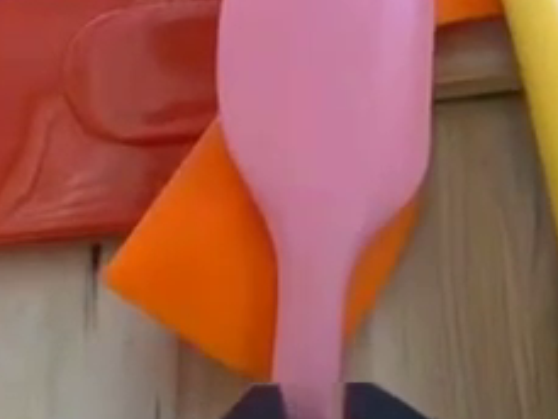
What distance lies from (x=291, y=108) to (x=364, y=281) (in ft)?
0.099

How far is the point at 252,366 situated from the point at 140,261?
0.93 inches

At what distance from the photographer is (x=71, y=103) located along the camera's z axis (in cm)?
15.1

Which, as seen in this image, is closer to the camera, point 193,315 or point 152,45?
point 193,315

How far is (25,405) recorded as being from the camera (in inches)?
5.08

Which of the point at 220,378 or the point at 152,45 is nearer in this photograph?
the point at 220,378

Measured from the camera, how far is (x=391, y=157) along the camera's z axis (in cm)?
13.1

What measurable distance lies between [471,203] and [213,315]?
0.061 meters

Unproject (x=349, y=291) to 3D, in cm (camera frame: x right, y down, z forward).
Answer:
(1.1, 1.3, 12.4)

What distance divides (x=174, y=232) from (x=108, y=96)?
40 mm

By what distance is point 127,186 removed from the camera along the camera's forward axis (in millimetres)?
142

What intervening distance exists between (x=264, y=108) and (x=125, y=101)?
36mm

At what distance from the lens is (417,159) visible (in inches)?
5.25

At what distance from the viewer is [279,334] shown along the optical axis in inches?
4.58

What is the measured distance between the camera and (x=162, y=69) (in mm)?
154

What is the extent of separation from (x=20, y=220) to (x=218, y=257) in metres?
0.040

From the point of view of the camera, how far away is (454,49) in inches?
6.21

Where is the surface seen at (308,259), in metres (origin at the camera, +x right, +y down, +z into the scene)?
(0.004, 0.008, 0.121)

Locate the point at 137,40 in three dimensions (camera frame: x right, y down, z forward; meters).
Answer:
(-0.028, -0.033, 0.158)

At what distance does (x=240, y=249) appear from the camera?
12.3cm
